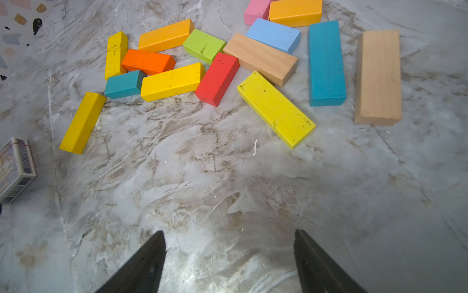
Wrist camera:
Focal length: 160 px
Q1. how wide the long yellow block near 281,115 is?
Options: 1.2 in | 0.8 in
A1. 1.2 in

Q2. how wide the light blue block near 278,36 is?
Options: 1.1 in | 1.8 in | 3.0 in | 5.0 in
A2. 1.1 in

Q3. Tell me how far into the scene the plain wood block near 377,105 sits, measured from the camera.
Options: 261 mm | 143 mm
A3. 143 mm

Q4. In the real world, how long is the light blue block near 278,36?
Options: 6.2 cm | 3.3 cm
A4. 6.2 cm

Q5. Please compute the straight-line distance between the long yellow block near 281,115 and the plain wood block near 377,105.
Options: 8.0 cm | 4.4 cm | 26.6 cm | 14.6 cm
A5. 8.0 cm

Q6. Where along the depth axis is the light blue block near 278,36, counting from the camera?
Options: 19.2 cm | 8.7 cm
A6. 19.2 cm

